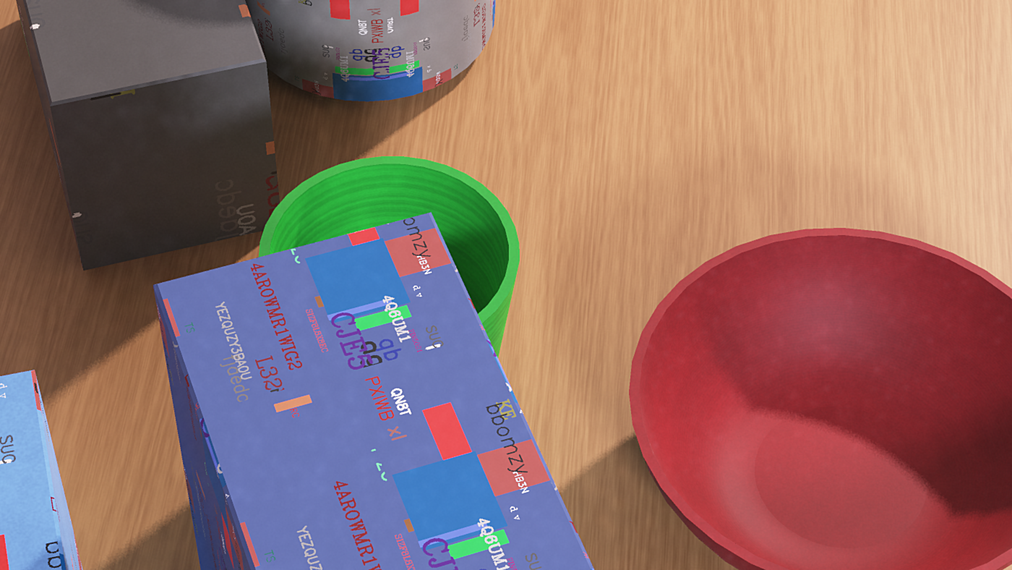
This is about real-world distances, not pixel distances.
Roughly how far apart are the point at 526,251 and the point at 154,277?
0.399 feet

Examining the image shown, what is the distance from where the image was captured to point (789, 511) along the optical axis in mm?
673

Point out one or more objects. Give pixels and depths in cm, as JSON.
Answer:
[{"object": "bowl", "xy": [833, 404], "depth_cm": 69.9}]

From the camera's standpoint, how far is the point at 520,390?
0.706 m

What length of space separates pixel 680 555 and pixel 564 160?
162mm

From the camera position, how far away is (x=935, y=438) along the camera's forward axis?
2.267ft

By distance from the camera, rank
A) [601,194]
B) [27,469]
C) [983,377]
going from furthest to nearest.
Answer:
[601,194] > [983,377] > [27,469]

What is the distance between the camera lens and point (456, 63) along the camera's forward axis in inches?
30.79

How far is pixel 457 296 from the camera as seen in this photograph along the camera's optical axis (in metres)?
0.453

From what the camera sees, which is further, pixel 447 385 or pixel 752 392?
pixel 752 392

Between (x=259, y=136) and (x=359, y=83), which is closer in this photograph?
(x=259, y=136)

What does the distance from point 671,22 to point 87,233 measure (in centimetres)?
22.8

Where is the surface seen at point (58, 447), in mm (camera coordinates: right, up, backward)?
(-137, -50, -690)

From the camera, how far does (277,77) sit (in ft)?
2.603

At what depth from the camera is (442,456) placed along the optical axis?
0.428 meters

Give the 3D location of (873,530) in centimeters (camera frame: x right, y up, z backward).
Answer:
(10.9, -7.3, -67.0)

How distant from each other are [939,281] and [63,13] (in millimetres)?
282

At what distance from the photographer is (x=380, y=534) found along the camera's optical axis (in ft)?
1.366
